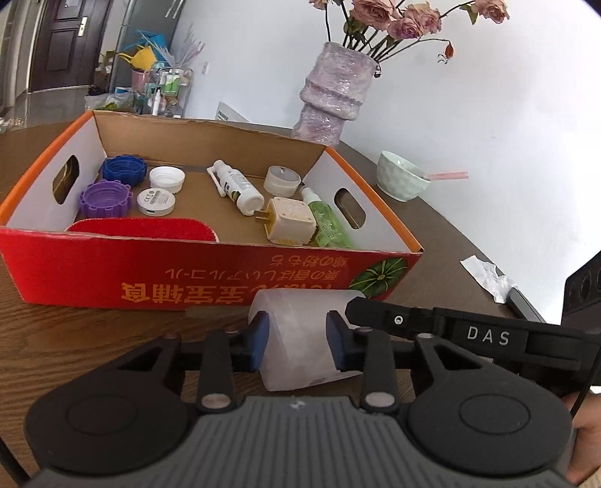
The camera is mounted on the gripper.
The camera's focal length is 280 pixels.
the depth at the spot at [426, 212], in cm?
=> 57 centimetres
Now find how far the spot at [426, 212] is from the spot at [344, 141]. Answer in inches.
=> 14 inches
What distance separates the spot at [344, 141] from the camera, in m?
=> 0.80 metres
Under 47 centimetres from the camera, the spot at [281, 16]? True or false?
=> false
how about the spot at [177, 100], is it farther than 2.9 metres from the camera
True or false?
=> false
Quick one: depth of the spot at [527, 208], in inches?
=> 18 inches
